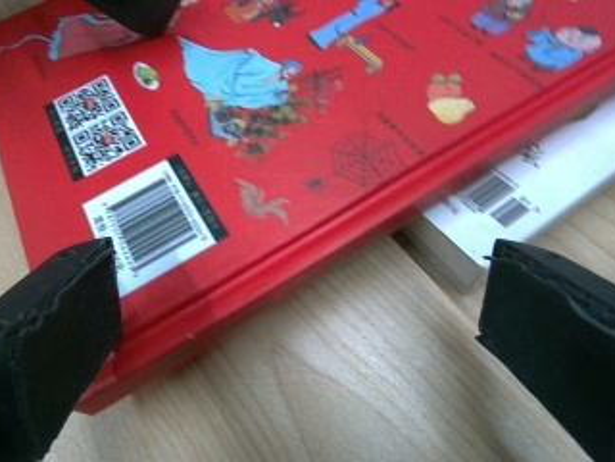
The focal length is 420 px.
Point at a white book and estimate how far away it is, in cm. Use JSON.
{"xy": [552, 162], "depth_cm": 11.7}
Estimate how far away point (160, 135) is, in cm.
12.9
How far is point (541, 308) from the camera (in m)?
0.071
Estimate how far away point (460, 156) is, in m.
0.110
